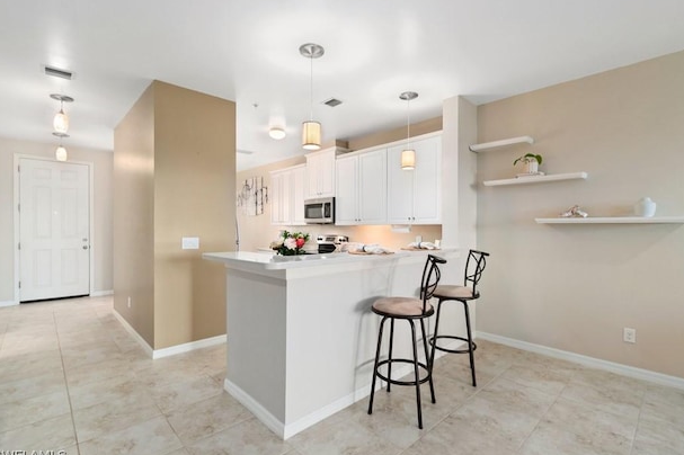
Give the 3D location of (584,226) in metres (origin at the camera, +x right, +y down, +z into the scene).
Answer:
(2.33, 0.00, 3.06)

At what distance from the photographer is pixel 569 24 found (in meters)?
2.28

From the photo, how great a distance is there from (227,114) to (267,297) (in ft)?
8.39

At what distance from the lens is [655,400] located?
2.40m

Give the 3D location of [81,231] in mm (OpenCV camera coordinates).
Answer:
(-4683, 73, 5961)

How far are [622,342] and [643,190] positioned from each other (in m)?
1.37

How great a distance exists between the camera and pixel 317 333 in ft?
7.03

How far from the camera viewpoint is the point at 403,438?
1.96 metres

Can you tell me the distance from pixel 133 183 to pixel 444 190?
362 centimetres

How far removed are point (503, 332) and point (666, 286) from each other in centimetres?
150

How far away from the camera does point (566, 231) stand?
3.19m

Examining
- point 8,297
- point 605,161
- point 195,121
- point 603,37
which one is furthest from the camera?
point 8,297

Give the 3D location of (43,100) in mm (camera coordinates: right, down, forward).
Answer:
(-3415, -1451, 3810)

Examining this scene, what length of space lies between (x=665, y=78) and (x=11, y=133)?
819 cm

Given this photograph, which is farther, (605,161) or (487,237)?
(487,237)

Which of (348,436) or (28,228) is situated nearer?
(348,436)

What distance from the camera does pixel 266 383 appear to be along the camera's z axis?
2152mm

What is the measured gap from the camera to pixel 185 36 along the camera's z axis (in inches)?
98.5

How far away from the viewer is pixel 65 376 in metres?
2.82

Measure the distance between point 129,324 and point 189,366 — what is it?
1.53 m

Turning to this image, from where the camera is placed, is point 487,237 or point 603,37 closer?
point 603,37

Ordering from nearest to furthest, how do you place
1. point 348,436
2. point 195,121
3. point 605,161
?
point 348,436 → point 605,161 → point 195,121

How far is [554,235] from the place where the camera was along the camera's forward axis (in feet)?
10.7
